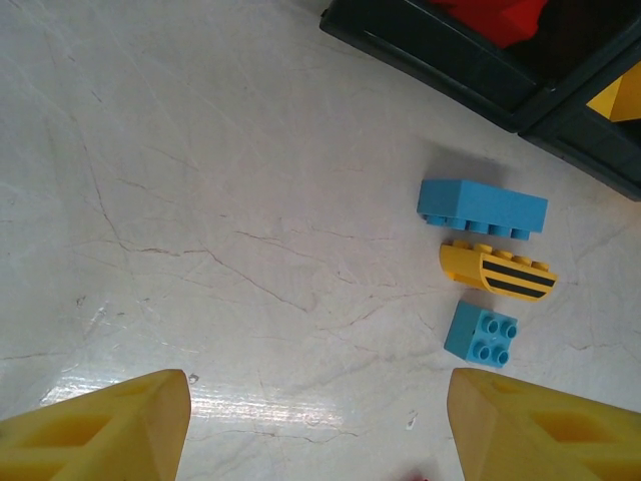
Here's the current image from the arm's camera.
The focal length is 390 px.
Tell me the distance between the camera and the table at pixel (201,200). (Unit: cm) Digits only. 17.5
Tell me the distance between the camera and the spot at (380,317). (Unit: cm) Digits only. 22.0
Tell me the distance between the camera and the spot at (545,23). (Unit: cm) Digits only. 19.4
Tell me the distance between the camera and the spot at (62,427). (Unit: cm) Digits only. 6.9
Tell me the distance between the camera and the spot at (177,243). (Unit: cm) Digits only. 17.4
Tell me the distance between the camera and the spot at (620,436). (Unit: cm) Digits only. 6.1
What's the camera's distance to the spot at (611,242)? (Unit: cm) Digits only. 29.3
